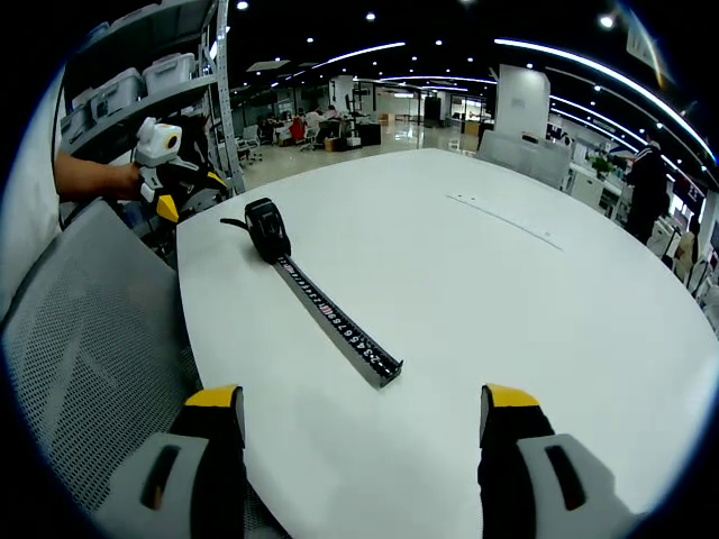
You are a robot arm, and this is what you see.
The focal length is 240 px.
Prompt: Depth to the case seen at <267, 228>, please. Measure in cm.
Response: Close to 31.0 centimeters.

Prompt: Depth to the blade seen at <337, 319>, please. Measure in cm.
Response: Close to 24.3 centimeters.

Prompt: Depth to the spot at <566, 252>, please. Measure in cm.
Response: Close to 34.7 centimeters.

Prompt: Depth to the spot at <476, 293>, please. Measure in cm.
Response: Close to 27.6 centimeters.

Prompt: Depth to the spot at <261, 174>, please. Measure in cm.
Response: Close to 321.0 centimeters.

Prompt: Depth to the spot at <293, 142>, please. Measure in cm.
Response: Close to 467.0 centimeters.

